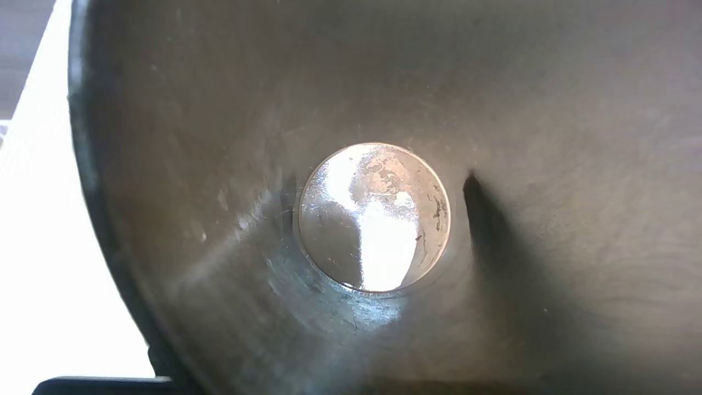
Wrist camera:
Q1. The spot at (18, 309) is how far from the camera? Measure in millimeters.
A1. 160mm

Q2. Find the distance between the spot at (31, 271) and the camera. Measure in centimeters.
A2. 16.4cm

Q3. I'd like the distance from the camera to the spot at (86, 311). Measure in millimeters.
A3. 174mm

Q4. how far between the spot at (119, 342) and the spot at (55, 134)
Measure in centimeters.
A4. 11.8cm

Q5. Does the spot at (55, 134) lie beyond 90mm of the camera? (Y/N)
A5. Y

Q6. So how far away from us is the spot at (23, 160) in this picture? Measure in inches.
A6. 7.3in

